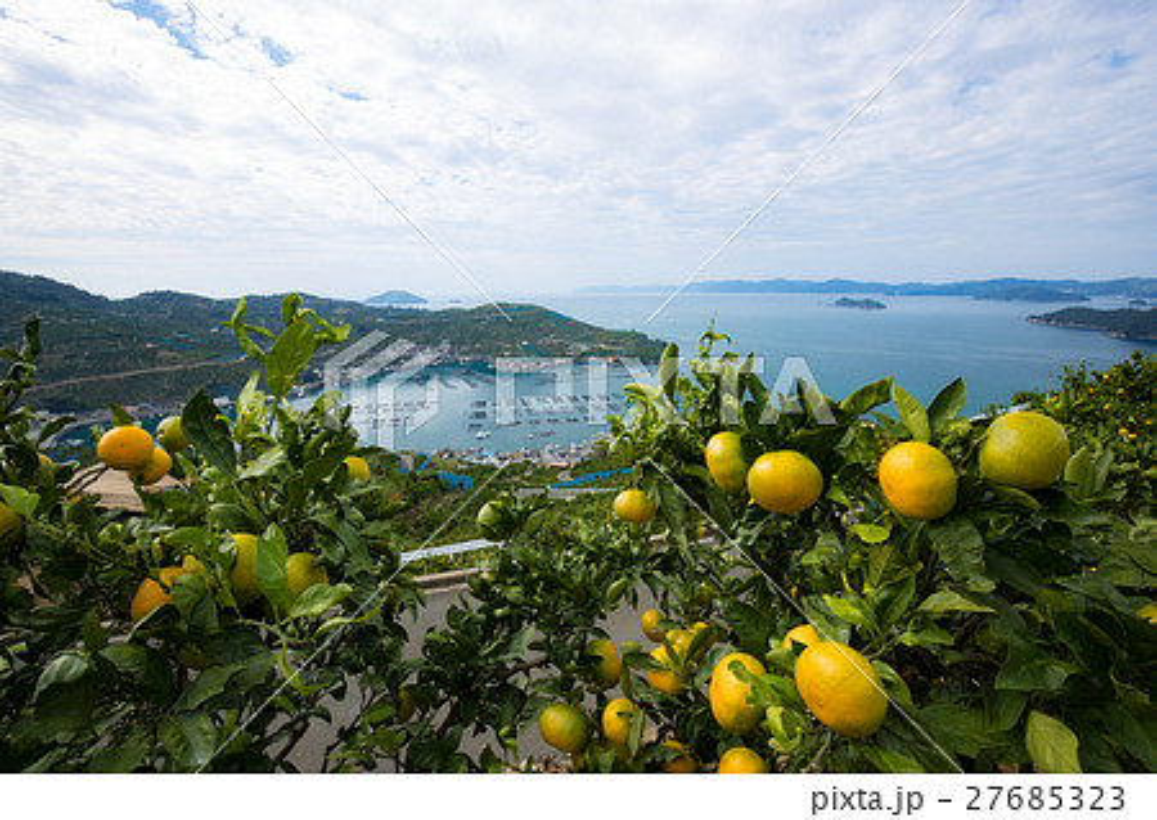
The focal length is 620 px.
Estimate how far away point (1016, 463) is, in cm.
38.7
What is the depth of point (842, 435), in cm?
47.8
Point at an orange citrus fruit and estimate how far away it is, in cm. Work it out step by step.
Location: (842, 687)
Endpoints: (806, 649), (878, 728)
Size in the image = sqrt((878 - 806)^2 + (728 - 649)^2) = 107 px
Physical size: about 6.8 cm
Depth = focal length * physical size / size in the image = 620 * 6.8 / 107 = 39.4 cm
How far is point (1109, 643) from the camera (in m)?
0.403
